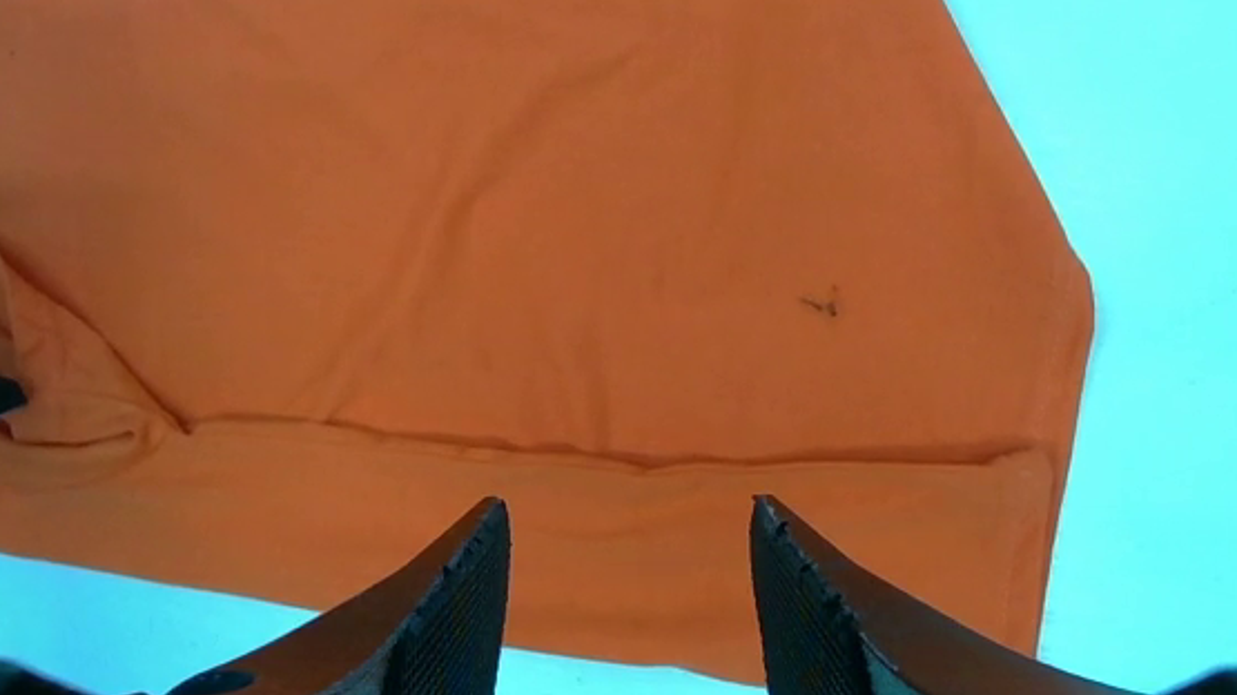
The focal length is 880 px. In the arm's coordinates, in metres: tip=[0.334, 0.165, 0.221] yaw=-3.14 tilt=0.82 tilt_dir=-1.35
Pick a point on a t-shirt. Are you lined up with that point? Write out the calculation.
T-shirt: pixel (533, 223)
Going straight down, the gripper lands at: (753, 395)
Gap right in the picture ≈ -0.091 m
Gap up in the picture ≈ 0.069 m
Picture right, in the arm's axes = (cos(yaw), sin(yaw)) = (cos(-3.14), sin(-3.14)) = (-1.000, -0.002)
Picture up, in the arm's axes = (-sin(yaw), cos(yaw)) = (0.002, -1.000)
Move = gap right × picture right + gap up × picture up = -0.091 × (-1.000, -0.002) + 0.069 × (0.002, -1.000) = (0.091, -0.069) m
New position = tip + move = (0.334, 0.165) + (0.091, -0.069) = (0.425, 0.096) m
Distance to move = √(0.091² + (-0.069)²) = 0.114 m
Lined up (within 0.02 m)? 0.114 ≥ 0.02, so no
